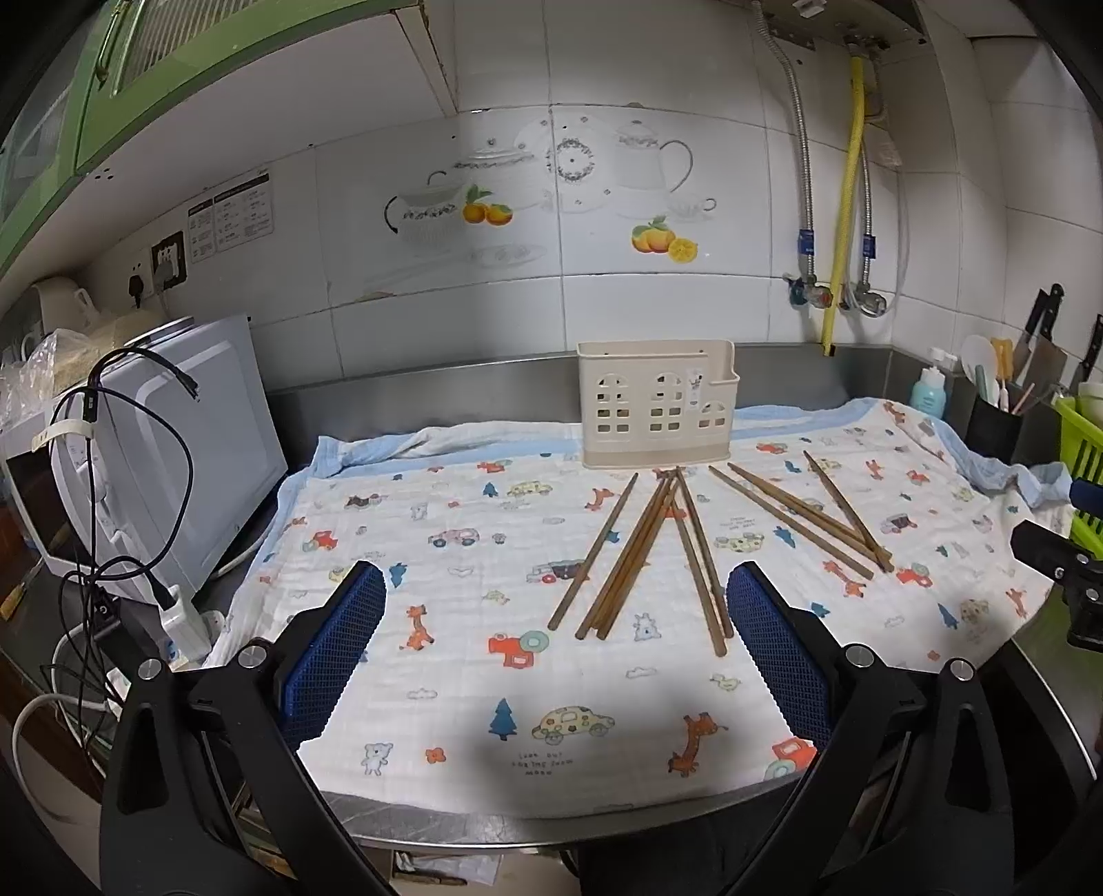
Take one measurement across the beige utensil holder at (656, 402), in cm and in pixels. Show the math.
True size ≈ 15.5 cm
Opposite edges: (657, 340), (661, 465)
Size in pixels = sqrt((661 - 657)^2 + (465 - 340)^2) = 125 px
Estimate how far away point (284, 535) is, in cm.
41.0
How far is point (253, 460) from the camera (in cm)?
44.9
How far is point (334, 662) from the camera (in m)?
0.07
